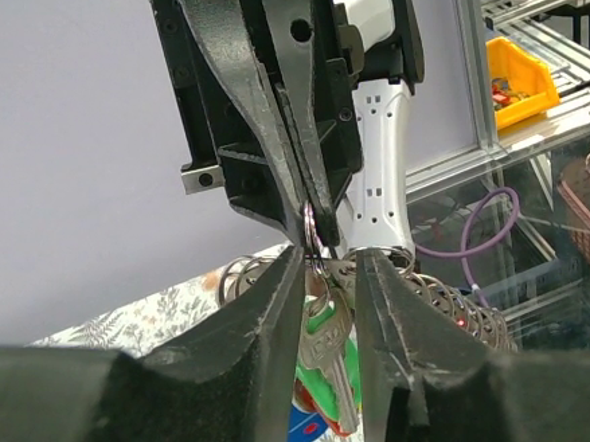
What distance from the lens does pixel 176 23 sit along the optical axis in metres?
0.201

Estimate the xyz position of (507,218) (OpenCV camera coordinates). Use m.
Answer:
(0.297, -0.004, 0.709)

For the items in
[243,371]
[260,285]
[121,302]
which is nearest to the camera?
[243,371]

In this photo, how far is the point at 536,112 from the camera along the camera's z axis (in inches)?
33.16

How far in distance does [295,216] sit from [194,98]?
3.74 inches

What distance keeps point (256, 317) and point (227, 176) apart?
12.8 cm

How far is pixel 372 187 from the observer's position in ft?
1.754

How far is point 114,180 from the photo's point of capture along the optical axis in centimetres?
78.9

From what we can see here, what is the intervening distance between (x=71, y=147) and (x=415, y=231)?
1.656 ft

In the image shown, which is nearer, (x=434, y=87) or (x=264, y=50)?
(x=264, y=50)

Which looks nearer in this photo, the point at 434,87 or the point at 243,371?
the point at 243,371

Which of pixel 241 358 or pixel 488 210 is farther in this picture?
pixel 488 210

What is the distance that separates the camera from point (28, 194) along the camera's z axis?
30.70 inches

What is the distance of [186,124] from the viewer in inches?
9.00

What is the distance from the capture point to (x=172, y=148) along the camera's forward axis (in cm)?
77.4

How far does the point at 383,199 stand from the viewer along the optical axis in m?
0.530

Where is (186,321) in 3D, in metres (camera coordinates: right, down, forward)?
(-0.157, 0.146, 0.786)

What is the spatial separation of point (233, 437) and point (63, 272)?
2.919 feet

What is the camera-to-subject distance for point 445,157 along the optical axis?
33.65 inches

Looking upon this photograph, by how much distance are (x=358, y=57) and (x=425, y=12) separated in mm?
429

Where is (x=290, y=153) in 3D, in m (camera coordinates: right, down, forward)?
(-0.001, -0.021, 0.163)

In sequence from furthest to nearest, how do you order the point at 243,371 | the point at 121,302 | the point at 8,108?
the point at 121,302 → the point at 8,108 → the point at 243,371

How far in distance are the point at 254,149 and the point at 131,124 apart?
595 millimetres
